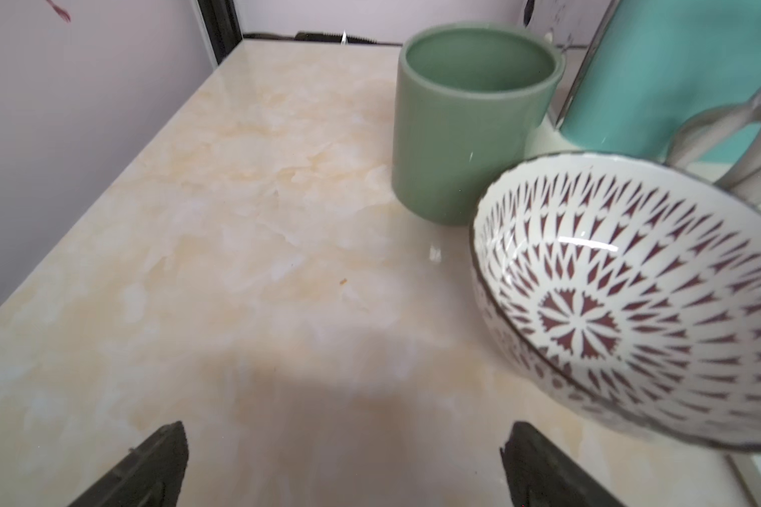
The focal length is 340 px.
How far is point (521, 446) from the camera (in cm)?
8.8
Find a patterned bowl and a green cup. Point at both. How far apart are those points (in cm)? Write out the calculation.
Patterned bowl: pixel (637, 303), depth ≈ 14.7 cm
Green cup: pixel (464, 137), depth ≈ 16.2 cm
Difference in the image plane ≈ 10.1 cm
Depth difference = 16.2 - 14.7 = 1.5 cm
Straight-line distance = √(difference in the image plane² + depth difference²) = √(10.1² + 1.5²) = 10.2 cm
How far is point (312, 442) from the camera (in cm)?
14.2
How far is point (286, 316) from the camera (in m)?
0.177
